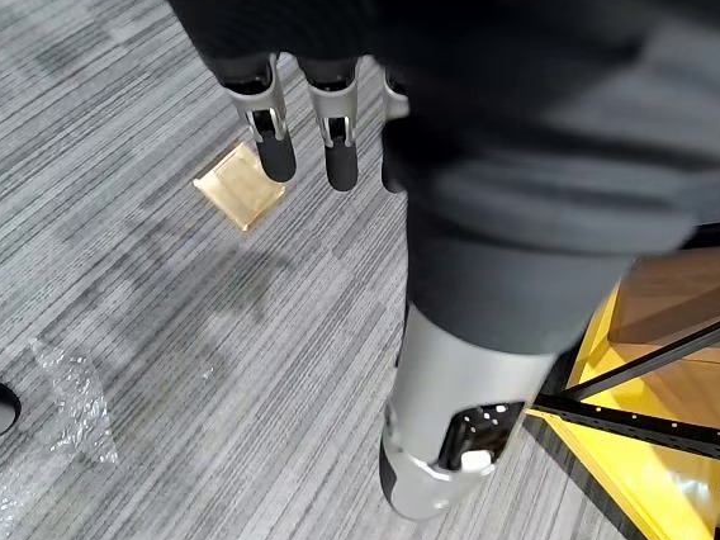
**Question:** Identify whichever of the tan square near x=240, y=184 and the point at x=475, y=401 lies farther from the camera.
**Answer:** The tan square near x=240, y=184

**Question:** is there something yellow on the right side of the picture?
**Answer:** yes, there's a bright yellow object over on the right.

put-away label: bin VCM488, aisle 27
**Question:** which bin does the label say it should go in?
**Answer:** bin VCM488

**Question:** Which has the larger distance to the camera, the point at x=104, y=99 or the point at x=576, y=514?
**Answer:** The point at x=576, y=514

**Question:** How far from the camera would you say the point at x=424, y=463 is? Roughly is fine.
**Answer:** 4 inches

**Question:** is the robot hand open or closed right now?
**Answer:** it looks open, with the fingers extended and nothing held between them.

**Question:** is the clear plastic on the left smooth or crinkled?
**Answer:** crinkled

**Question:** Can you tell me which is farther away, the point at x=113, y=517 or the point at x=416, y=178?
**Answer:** The point at x=113, y=517

